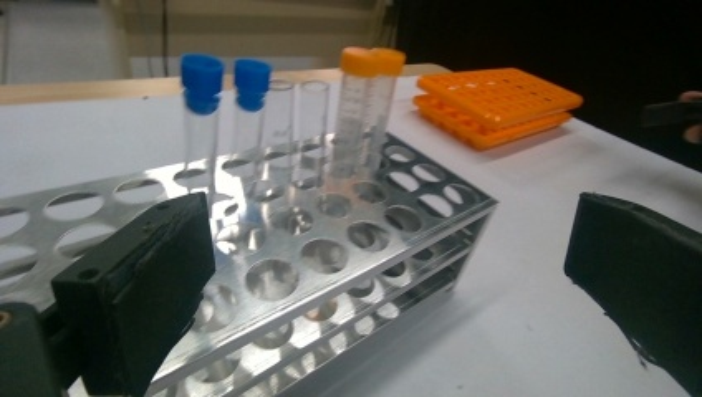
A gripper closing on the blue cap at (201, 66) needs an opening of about 1.4 cm.
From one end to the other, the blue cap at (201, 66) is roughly 2.1 cm.
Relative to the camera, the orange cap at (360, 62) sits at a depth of 18.8 cm.
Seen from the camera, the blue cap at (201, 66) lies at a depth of 13.0 cm.
